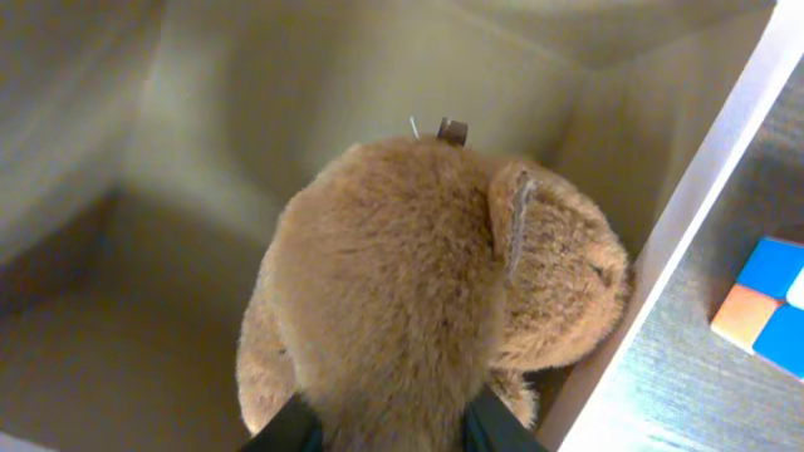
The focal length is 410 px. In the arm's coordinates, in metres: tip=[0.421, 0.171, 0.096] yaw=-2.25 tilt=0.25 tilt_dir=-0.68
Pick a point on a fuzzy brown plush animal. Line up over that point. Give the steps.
Fuzzy brown plush animal: at (442, 283)
Going straight down, the gripper lands at: (399, 259)
Offset right in the picture ≈ 0.008 m
Offset up in the picture ≈ 0.027 m (measured parallel to the ground, though from here the point appears below the landing spot)
Picture right, in the arm's axes = (cos(yaw), sin(yaw)) = (cos(-2.25), sin(-2.25)) = (-0.628, -0.778)
Picture up, in the arm's axes = (-sin(yaw), cos(yaw)) = (0.778, -0.628)
Move = offset right * picture right + offset up * picture up = 0.008 * (-0.628, -0.778) + 0.027 * (0.778, -0.628) = (0.016, -0.023) m
New position = tip + move = (0.421, 0.171) + (0.016, -0.023) = (0.437, 0.148) m
Length of the move = sqrt(0.016^2 + (-0.023)^2) = 0.028 m
Already lined up (within 0.02 m)? 0.028 >= 0.02, so no
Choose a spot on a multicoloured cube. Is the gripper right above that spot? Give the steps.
Multicoloured cube: at (758, 322)
Going straight down, the gripper lands at: (399, 259)
Offset right in the picture ≈ 0.159 m
Offset up in the picture ≈ -0.023 m
Picture right, in the arm's axes = (cos(yaw), sin(yaw)) = (cos(-2.25), sin(-2.25)) = (-0.628, -0.778)
Picture up, in the arm's axes = (-sin(yaw), cos(yaw)) = (0.778, -0.628)
Move = offset right * picture right + offset up * picture up = 0.159 * (-0.628, -0.778) + (-0.023) * (0.778, -0.628) = (-0.118, -0.109) m
New position = tip + move = (0.421, 0.171) + (-0.118, -0.109) = (0.303, 0.062) m
Length of the move = sqrt((-0.118)^2 + (-0.109)^2) = 0.161 m
Lined up (within 0.02 m)? 0.161 >= 0.02, so no
